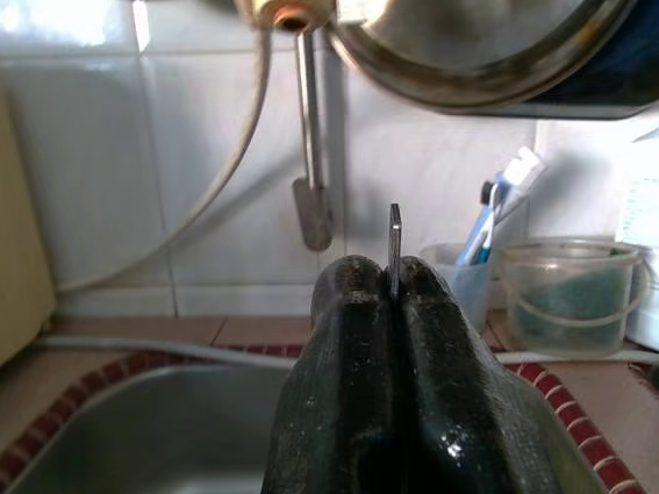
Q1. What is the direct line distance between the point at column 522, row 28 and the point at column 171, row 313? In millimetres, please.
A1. 429 mm

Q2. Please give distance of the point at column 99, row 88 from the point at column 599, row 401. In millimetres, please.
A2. 512 mm

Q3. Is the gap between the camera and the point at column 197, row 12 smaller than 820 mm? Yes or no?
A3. yes

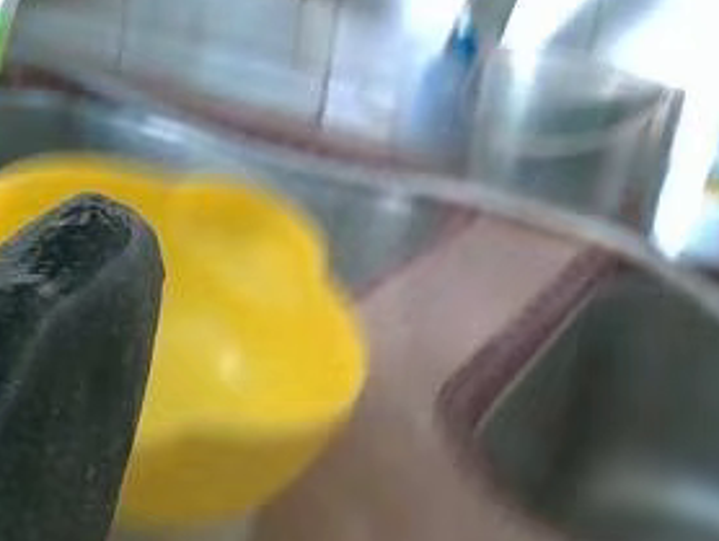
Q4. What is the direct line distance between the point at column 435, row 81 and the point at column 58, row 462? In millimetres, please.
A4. 595 mm

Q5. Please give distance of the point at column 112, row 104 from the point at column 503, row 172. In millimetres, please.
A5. 306 mm

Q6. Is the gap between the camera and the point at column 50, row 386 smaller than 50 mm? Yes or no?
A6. no

